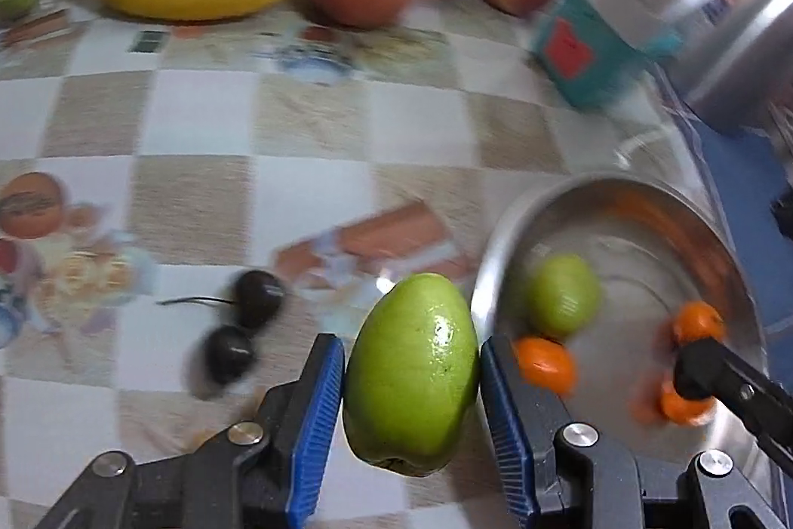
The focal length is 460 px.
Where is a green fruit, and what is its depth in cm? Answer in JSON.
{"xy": [413, 365], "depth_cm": 10.7}
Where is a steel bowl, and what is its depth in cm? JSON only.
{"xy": [656, 256], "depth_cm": 29.0}
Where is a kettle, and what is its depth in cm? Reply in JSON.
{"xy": [785, 38], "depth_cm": 29.7}
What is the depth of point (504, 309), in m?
0.233
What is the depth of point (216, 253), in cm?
21.5
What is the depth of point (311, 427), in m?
0.079
